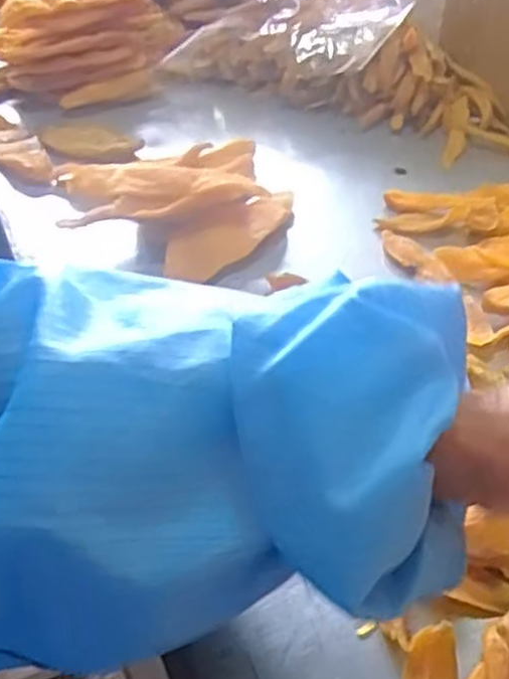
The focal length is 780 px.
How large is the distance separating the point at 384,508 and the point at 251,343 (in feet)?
0.222

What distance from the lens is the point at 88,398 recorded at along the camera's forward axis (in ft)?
0.847

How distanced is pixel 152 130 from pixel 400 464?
0.625 meters

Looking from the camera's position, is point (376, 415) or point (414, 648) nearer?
point (376, 415)

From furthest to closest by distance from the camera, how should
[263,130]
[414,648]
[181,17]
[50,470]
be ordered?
[181,17]
[263,130]
[414,648]
[50,470]

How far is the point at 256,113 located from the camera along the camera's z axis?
84.9 cm

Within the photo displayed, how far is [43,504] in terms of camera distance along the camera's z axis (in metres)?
0.256

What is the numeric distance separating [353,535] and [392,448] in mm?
29

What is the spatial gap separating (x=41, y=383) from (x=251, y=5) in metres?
0.747

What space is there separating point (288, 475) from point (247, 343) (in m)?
0.045

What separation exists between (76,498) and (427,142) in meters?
0.652

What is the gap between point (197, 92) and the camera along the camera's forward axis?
863mm

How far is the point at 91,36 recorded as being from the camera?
80.7cm

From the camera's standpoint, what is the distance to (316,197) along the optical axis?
73.6cm

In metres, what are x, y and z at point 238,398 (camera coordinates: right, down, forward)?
(-0.005, 0.019, 0.250)

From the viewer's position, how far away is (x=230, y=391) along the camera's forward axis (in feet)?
0.824

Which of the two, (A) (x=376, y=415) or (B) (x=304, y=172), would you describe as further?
(B) (x=304, y=172)

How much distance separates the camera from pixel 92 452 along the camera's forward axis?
25.6cm

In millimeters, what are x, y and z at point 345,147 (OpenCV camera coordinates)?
(93, -196, 784)

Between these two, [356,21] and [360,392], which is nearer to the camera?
[360,392]

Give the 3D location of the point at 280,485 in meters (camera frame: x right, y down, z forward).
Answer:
(0.008, 0.045, 0.243)

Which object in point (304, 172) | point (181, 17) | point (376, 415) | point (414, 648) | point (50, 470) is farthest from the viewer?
point (181, 17)

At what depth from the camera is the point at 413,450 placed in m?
0.225
